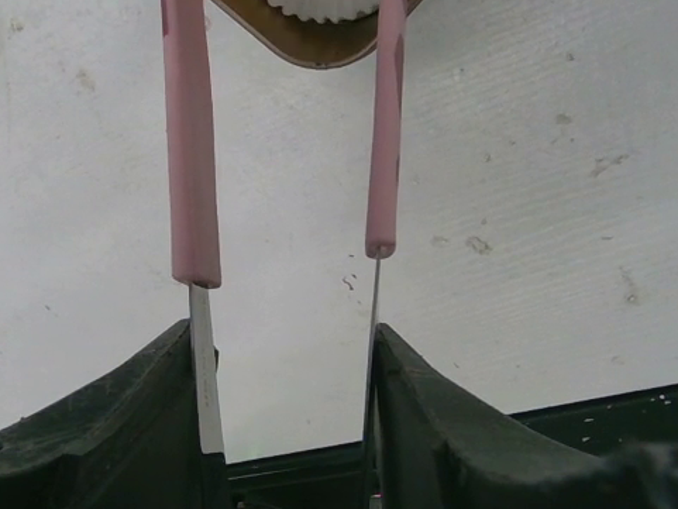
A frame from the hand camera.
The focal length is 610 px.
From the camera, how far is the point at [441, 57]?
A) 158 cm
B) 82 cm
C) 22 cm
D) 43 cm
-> C
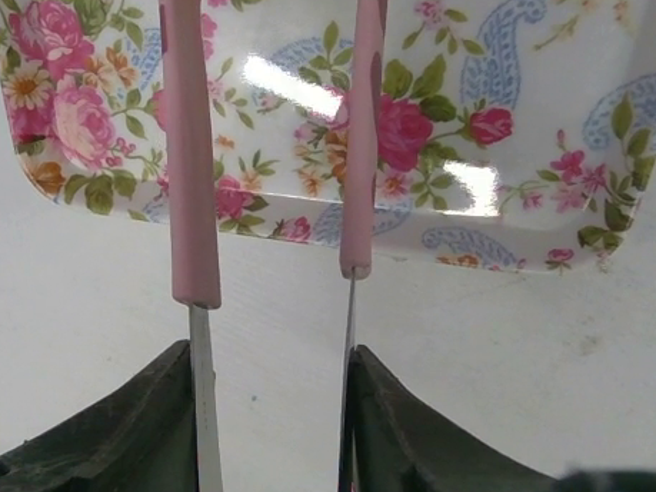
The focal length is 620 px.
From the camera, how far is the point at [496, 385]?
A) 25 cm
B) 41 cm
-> A
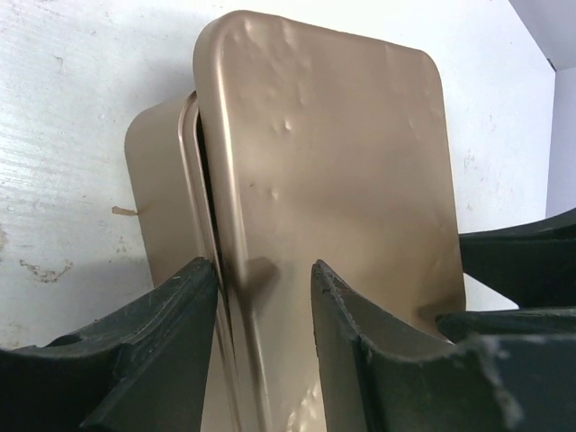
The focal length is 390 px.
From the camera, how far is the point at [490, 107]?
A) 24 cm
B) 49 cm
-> B
